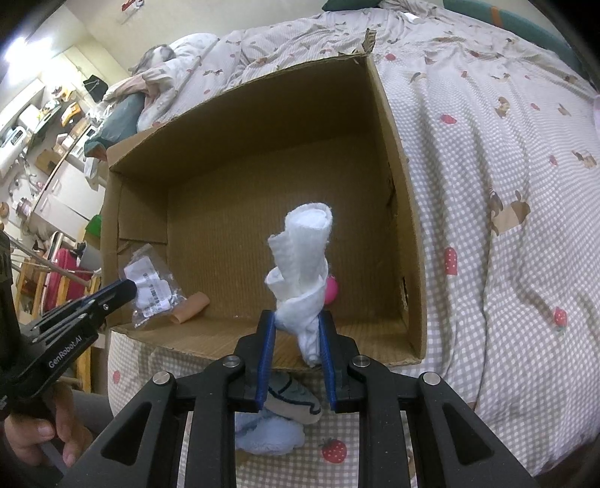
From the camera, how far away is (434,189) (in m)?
0.194

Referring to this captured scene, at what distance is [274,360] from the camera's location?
12.5 centimetres

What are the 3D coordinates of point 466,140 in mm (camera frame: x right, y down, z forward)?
(197, -141, 190)

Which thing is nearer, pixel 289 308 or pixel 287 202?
pixel 289 308

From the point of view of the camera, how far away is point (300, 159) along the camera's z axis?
22.0 centimetres

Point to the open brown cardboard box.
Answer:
[397, 210]

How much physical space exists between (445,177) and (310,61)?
0.168 m

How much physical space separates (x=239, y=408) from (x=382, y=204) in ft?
0.615

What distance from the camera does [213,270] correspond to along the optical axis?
249 millimetres

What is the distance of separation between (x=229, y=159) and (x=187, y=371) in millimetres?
243

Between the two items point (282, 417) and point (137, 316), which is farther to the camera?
point (137, 316)

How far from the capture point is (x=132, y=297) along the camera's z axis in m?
0.168

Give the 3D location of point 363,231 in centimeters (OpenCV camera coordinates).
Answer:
(5.8, -2.6, 19.7)

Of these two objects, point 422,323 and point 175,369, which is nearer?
point 422,323

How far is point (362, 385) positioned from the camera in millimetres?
68

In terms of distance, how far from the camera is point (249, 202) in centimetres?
23.8

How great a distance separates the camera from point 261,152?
22.9 cm

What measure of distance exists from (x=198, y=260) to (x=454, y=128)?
356 millimetres
